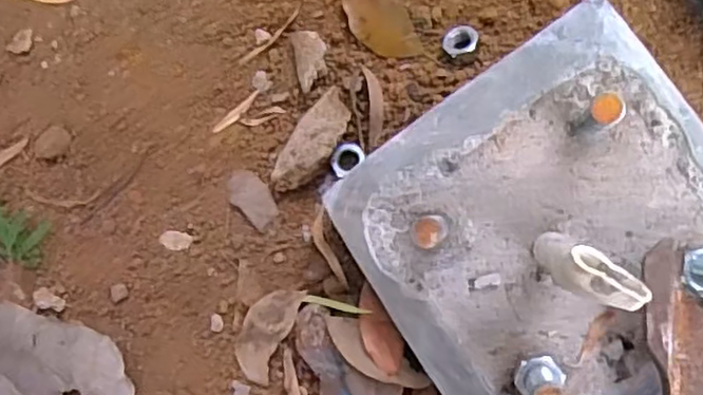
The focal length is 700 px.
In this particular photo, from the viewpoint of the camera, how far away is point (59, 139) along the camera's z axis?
538mm

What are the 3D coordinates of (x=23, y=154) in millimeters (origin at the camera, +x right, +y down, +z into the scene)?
(-255, -33, 543)

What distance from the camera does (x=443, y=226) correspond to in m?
0.396

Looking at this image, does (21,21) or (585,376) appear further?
(21,21)

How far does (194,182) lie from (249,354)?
13.1cm

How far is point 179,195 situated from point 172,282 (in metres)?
0.063

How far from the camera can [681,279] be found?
0.346 m

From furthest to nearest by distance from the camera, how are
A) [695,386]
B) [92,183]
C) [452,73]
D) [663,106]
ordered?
[92,183] → [452,73] → [663,106] → [695,386]

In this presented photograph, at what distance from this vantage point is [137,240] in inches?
19.93

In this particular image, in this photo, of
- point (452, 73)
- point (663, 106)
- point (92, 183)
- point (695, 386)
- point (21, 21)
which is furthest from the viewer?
point (21, 21)

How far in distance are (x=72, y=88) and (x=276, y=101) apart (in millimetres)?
172

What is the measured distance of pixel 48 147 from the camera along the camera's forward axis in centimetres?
53.8

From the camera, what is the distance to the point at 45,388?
48.2 cm

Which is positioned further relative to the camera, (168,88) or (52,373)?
(168,88)

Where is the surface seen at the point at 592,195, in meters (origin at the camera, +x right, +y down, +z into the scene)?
(0.133, -0.001, 0.384)

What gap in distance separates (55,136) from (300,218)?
0.209 m

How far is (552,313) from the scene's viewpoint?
385 millimetres

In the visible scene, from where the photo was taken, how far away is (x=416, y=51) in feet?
1.587

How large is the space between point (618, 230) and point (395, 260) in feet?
0.406

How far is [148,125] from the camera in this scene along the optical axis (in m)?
0.525

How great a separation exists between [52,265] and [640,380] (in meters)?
0.408

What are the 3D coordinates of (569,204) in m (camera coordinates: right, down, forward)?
(0.120, 0.004, 0.385)

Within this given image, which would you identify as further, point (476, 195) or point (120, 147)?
point (120, 147)
